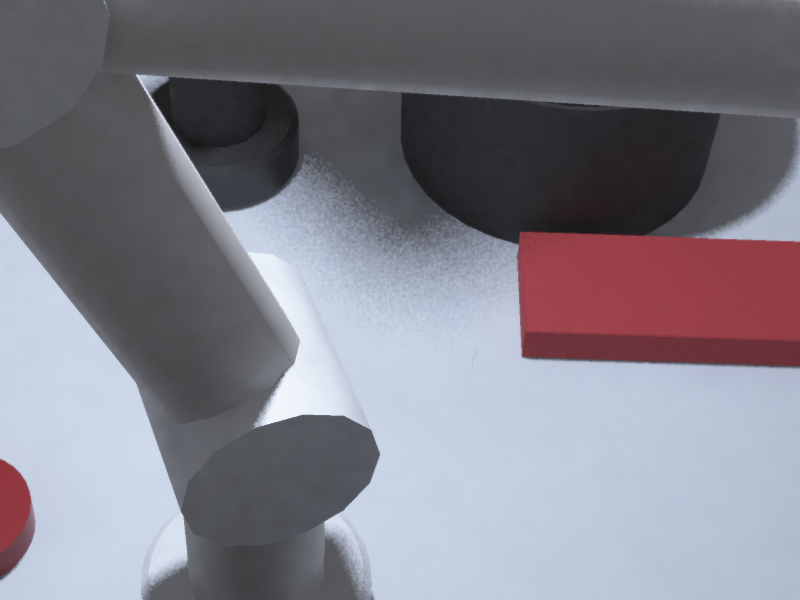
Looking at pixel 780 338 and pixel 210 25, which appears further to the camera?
pixel 780 338

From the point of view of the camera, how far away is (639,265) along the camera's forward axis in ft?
3.26

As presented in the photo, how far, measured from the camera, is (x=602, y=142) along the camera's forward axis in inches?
37.86

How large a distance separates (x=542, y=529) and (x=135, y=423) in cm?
22.6

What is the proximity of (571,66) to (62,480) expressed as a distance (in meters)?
0.45

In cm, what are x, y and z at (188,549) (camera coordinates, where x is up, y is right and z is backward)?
(-11.5, -9.7, -79.4)

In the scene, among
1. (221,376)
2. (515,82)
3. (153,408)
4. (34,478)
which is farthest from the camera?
(34,478)

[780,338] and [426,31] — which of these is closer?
[426,31]

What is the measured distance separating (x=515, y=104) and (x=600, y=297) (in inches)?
4.72

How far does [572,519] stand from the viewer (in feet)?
2.96

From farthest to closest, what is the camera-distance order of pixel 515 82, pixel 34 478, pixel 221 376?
1. pixel 34 478
2. pixel 221 376
3. pixel 515 82

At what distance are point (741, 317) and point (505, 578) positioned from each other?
0.21m

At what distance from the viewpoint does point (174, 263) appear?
2.000 ft

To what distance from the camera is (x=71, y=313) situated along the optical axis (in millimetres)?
983

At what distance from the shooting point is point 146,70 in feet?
1.76

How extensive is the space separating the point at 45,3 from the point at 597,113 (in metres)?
0.50

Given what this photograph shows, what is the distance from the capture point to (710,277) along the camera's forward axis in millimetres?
988

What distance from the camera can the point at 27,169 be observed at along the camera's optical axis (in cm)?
55.2

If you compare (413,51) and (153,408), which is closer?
(413,51)

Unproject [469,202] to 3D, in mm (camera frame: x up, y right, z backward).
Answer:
(58, 41, -1024)

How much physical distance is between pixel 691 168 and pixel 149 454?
0.36m

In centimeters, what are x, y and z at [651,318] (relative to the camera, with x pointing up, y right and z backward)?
(-1.0, 14.1, -96.6)

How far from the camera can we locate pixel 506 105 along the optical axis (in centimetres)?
95.2
